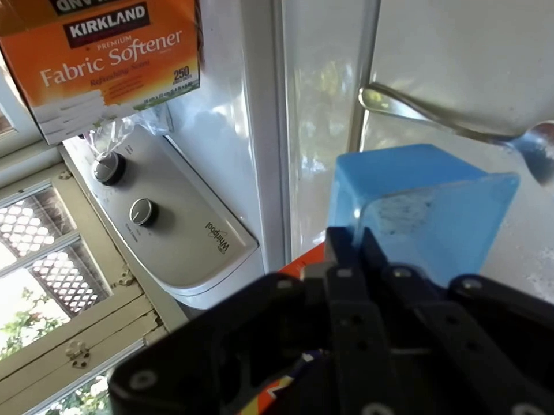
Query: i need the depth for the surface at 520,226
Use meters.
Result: About 0.234 m.
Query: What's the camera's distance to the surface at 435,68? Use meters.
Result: About 0.232 m.
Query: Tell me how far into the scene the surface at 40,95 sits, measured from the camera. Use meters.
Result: About 0.392 m.
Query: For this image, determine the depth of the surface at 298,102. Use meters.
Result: About 0.365 m.
